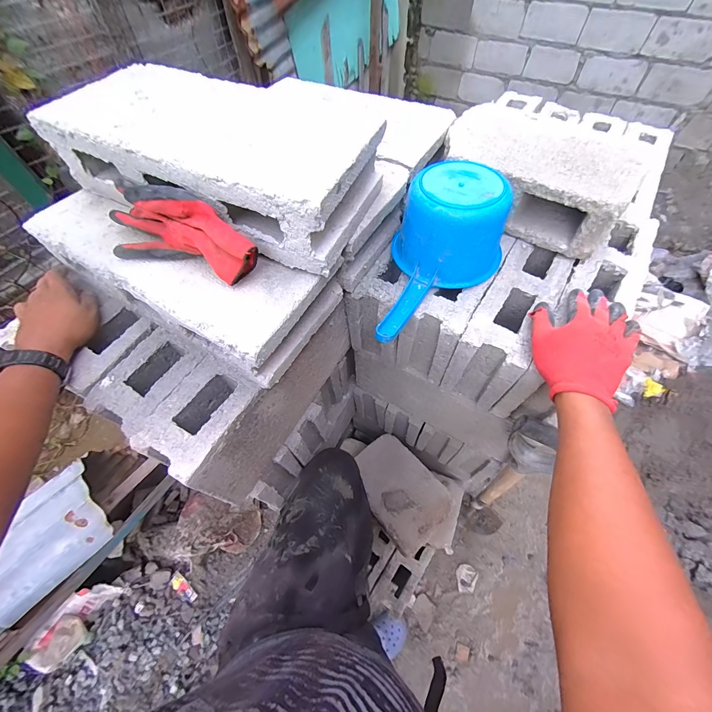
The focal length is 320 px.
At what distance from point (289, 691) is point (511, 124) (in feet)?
2.585

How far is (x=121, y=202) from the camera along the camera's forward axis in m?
0.442

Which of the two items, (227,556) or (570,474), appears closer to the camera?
(570,474)

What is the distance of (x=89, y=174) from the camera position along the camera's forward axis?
0.427 m

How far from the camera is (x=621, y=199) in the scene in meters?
0.428

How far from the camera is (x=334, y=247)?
378 mm

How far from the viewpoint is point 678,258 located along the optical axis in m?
1.902

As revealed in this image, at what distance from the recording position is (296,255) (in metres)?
0.366

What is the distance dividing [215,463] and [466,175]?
1.657 ft

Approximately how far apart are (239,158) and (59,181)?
130.6 centimetres

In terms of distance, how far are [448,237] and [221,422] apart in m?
0.381

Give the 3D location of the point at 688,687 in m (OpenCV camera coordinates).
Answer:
(0.207, 0.206, 0.198)

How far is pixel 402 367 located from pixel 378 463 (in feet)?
1.297

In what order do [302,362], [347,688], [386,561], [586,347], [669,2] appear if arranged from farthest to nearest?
[669,2], [386,561], [302,362], [586,347], [347,688]

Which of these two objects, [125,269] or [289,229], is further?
[125,269]

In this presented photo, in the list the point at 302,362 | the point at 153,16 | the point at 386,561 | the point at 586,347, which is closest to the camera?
the point at 586,347

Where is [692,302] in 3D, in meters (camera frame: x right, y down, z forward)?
(1.690, -0.267, 1.605)

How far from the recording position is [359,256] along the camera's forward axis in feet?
1.625

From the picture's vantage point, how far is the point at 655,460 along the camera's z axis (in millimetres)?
1414

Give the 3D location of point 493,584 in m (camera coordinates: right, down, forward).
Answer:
(0.529, 0.882, 1.232)

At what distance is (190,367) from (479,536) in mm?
1357

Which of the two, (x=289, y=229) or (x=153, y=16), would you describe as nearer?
(x=289, y=229)

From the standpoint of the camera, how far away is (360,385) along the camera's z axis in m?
0.825
